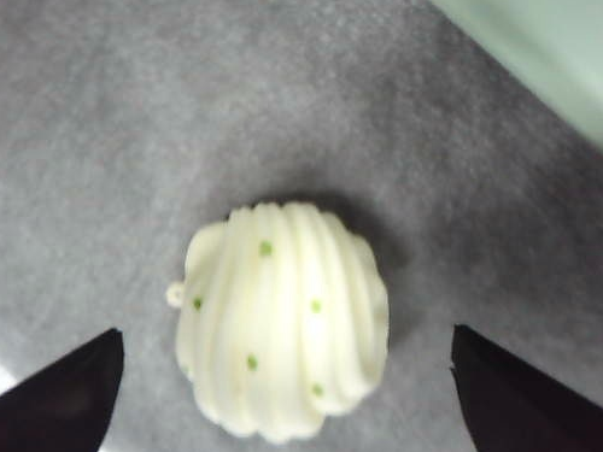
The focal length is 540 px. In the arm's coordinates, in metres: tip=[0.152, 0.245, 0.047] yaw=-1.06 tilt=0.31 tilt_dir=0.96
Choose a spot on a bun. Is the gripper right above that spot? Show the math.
Bun: pixel (285, 332)
Going straight down, the gripper lands at: (291, 345)
Error right in the image: about -0.001 m
Error up in the image: about 0.004 m
Image right, in the arm's axes = (cos(yaw), sin(yaw)) = (cos(-1.06), sin(-1.06)) = (0.489, -0.872)
Image up, in the arm's axes = (-sin(yaw), cos(yaw)) = (0.872, 0.489)
Move = error right * image right + error up * image up = -0.001 * (0.489, -0.872) + 0.004 * (0.872, 0.489) = (0.003, 0.003) m
Goal = tip + move = (0.152, 0.245) + (0.003, 0.003) = (0.155, 0.248) m
Length of the move = sqrt(0.003^2 + 0.003^2) = 0.004 m
Lined up (within 0.02 m)? 0.004 < 0.02, so yes
